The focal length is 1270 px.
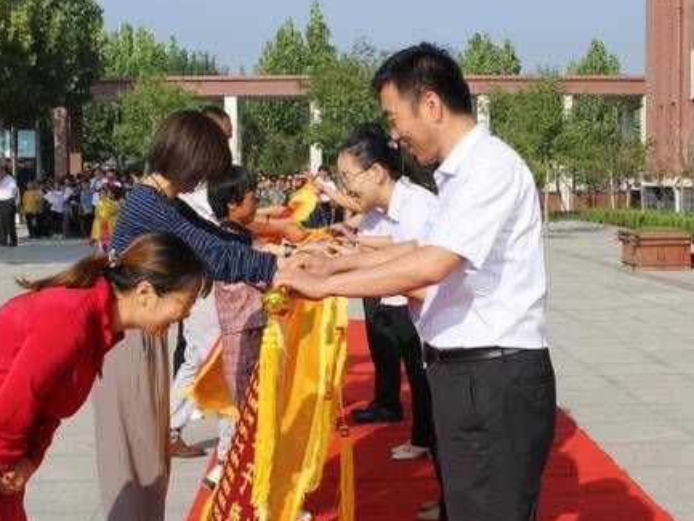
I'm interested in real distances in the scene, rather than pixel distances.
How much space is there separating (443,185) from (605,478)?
355 cm

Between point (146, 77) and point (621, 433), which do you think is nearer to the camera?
point (621, 433)

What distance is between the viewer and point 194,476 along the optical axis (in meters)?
6.90

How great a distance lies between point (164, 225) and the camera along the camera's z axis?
4515mm

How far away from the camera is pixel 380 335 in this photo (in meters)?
8.08

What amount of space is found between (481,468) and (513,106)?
1135 inches

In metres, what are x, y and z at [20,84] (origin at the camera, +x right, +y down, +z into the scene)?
(-9.68, -5.21, 38.17)

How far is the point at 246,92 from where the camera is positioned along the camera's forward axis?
44.5 m

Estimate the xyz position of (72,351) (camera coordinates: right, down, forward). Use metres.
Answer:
(-0.69, 0.23, 3.21)

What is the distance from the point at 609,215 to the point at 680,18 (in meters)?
5.91

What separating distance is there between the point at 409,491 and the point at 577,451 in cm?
135

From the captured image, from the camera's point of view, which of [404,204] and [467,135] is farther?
[404,204]

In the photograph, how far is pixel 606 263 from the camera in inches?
864

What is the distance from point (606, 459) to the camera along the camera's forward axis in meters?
7.08

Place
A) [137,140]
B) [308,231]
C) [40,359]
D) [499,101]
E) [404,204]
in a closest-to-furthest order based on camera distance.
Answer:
[40,359] → [404,204] → [308,231] → [499,101] → [137,140]

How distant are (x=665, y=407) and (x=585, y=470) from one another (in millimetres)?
1992

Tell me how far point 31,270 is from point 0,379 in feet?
63.6

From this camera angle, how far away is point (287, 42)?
7986 cm

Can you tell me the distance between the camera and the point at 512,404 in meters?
3.36

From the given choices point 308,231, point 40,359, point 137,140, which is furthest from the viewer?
point 137,140

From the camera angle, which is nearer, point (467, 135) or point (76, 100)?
point (467, 135)

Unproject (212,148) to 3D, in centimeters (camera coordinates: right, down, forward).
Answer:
(-49, -41, 470)

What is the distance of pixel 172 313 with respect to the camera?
132 inches
